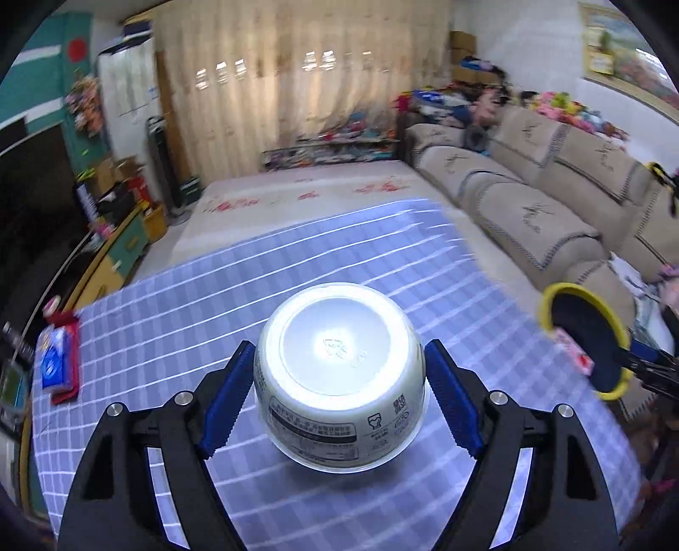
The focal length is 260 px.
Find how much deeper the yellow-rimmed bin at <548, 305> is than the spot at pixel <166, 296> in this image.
0.052 m
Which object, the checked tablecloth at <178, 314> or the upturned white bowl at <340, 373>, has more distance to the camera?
The checked tablecloth
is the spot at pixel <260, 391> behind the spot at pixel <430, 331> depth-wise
Nope
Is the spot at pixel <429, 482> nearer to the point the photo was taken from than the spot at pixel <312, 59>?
Yep
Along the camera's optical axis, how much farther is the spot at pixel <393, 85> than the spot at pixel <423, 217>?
1.730 m
